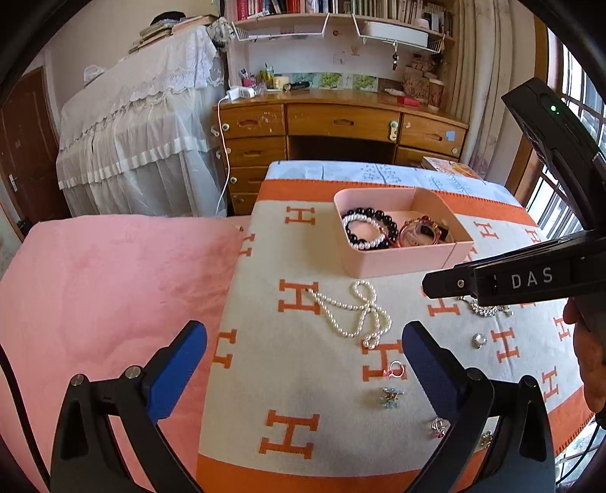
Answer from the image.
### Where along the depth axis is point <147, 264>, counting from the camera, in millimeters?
about 471 mm

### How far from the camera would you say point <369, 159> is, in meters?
about 1.141 m

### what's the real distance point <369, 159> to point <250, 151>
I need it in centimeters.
about 62.2 cm

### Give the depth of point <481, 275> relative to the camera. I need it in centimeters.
about 8.1 cm

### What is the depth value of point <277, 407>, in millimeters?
about 179 mm

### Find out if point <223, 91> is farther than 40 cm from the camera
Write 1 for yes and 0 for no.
1

